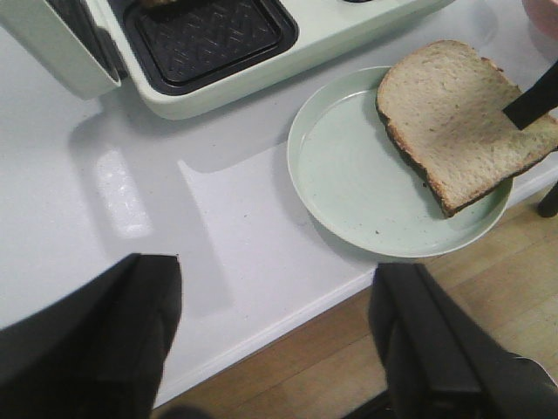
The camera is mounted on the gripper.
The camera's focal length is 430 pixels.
Find the depth of pixel (350, 277). (in inches) A rough figure will do.
Answer: 13 inches
Tell me the distance between pixel (173, 20) and pixel (337, 116). (in inches) A rough figure will do.
Answer: 7 inches
From the camera, how far is pixel (337, 116) (inches)? A rough figure will do.
Answer: 15 inches
